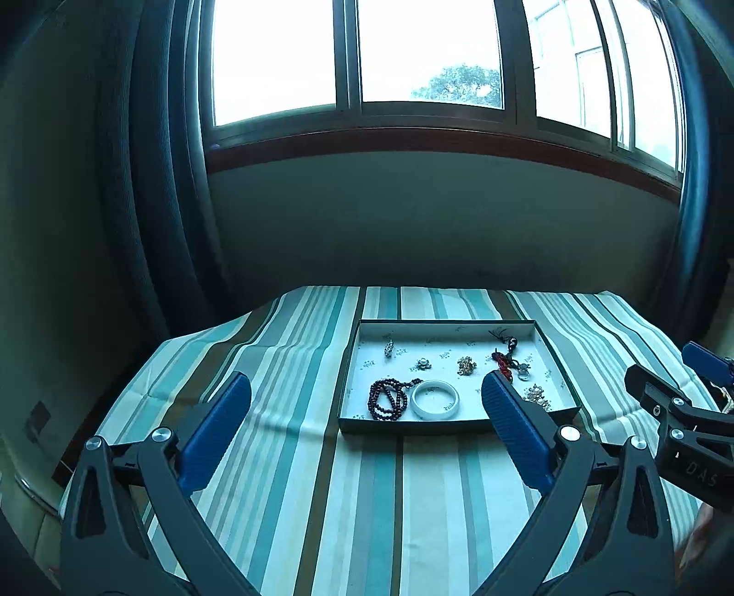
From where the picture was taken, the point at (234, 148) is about 74 cm away.
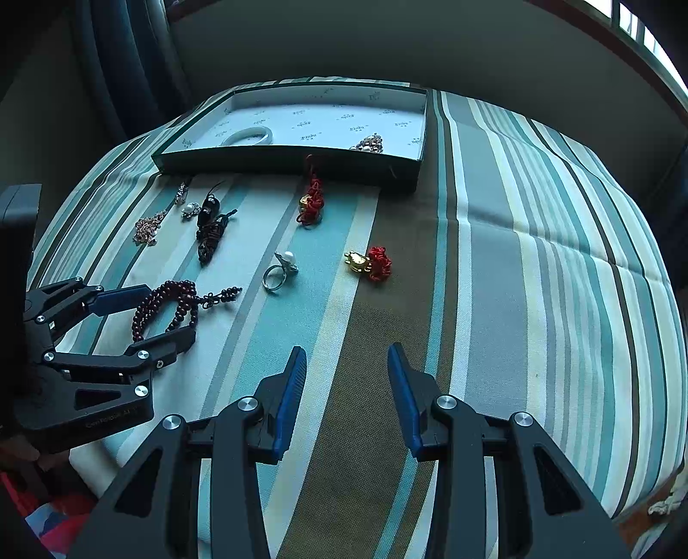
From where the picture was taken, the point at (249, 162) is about 23 cm away.
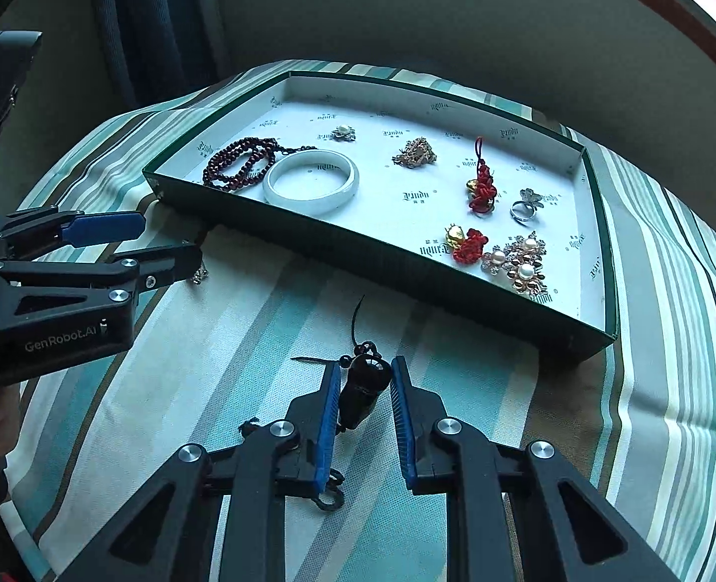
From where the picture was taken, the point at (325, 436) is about 8 cm away.
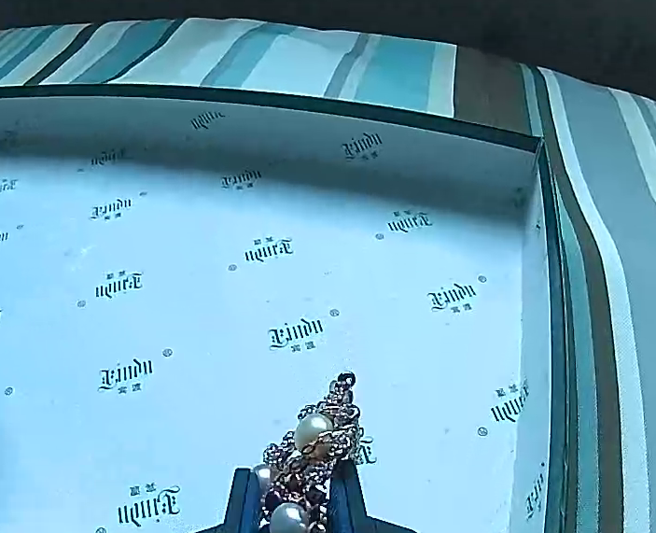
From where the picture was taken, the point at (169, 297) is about 21 cm away.
